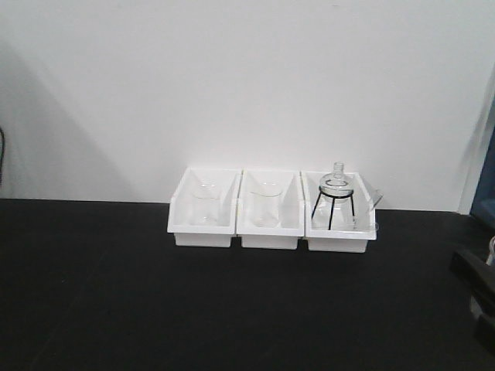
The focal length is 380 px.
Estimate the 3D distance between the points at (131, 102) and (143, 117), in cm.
5.0
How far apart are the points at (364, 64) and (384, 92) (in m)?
0.089
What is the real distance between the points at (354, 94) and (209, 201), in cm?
47.7
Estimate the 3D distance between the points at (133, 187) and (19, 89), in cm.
39.2
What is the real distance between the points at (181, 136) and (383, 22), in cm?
57.5
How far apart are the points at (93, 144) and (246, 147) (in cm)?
43.3
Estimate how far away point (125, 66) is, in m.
0.979
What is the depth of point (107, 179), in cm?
111.1
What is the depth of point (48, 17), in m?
0.937
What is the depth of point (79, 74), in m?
0.995
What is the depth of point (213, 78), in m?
0.968
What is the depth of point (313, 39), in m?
0.913
